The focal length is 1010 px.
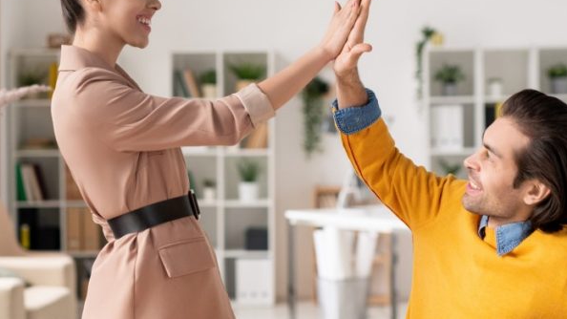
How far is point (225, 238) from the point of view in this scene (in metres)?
7.78

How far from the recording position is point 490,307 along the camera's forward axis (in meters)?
1.80

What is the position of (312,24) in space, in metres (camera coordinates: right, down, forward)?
(0.22, -1.02, 7.64)

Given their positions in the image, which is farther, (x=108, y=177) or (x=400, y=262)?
(x=400, y=262)

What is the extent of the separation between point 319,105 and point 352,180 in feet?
4.31

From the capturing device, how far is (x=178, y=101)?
192 cm

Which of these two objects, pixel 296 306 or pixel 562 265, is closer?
pixel 562 265

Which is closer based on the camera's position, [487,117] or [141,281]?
[141,281]

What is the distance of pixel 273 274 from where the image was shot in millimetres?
7346

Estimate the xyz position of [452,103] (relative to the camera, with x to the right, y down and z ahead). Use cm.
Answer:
(123, -41, 738)

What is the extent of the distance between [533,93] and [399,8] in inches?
227

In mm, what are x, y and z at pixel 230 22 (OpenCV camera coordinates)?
(-400, -1034, 7679)

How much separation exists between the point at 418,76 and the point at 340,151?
808mm

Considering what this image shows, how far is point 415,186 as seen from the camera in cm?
200

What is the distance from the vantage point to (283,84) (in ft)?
6.44

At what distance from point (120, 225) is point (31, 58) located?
227 inches

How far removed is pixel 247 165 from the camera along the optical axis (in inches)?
297

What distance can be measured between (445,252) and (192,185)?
5459 millimetres

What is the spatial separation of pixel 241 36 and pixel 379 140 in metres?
5.76

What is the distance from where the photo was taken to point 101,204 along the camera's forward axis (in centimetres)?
196

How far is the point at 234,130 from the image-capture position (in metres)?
1.91
